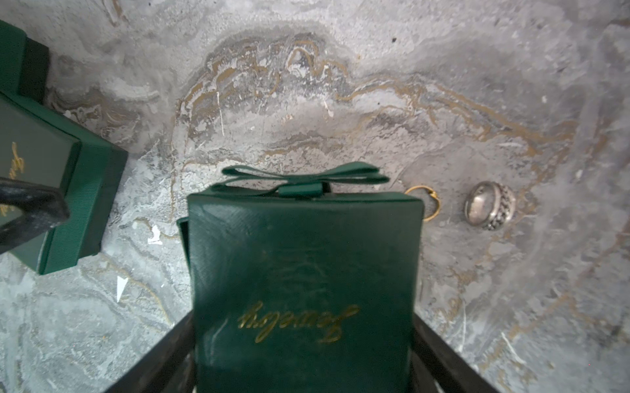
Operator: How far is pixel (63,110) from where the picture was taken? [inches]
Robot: Around 7 in.
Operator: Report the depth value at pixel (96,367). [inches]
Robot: Around 7 in.
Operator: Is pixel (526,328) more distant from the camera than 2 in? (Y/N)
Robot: Y.
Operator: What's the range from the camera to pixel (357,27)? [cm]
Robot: Around 13 cm.
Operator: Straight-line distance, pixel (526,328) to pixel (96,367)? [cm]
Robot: Around 29 cm.
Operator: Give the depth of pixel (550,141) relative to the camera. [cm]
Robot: Around 11 cm.
